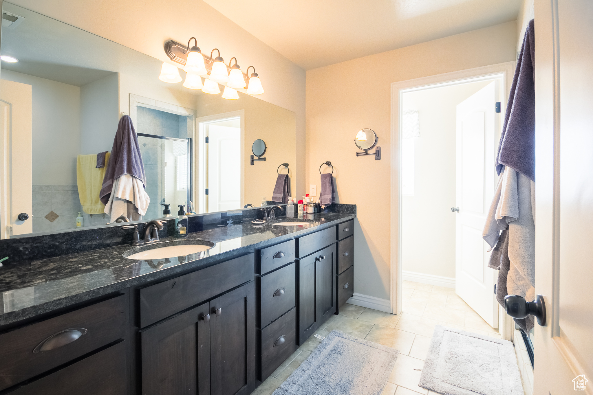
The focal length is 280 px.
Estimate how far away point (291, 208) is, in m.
2.74
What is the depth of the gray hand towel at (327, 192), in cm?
288.5
